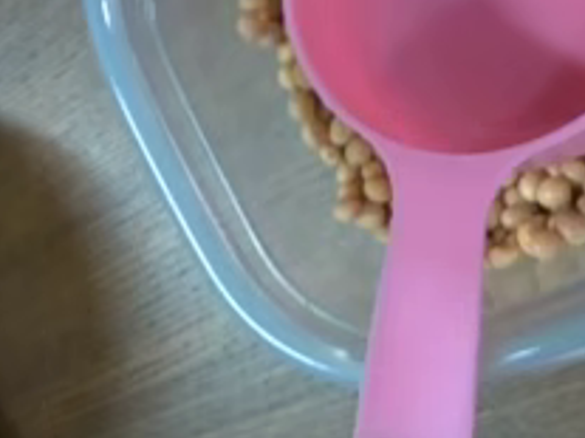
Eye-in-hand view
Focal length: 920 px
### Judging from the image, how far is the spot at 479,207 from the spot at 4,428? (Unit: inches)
Straight line: 8.8 in.

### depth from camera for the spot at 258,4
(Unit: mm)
Around 196 mm.

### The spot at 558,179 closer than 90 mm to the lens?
no

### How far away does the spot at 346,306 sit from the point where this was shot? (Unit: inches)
Somewhere near 6.8 in.

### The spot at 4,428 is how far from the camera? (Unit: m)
It's about 0.314 m away.

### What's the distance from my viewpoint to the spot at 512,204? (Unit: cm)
About 18.4 cm.

